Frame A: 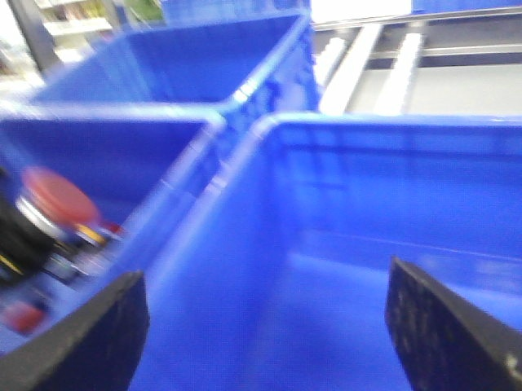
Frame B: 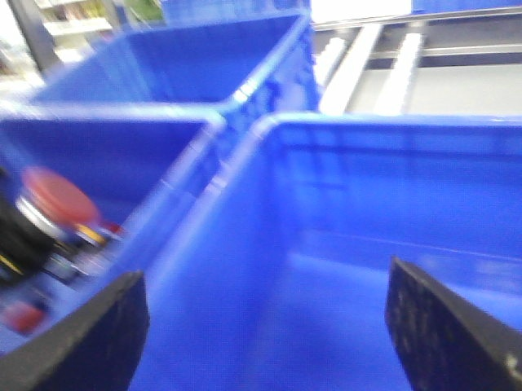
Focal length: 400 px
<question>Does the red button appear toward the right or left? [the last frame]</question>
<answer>left</answer>
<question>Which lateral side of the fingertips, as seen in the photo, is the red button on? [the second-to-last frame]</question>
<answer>left</answer>
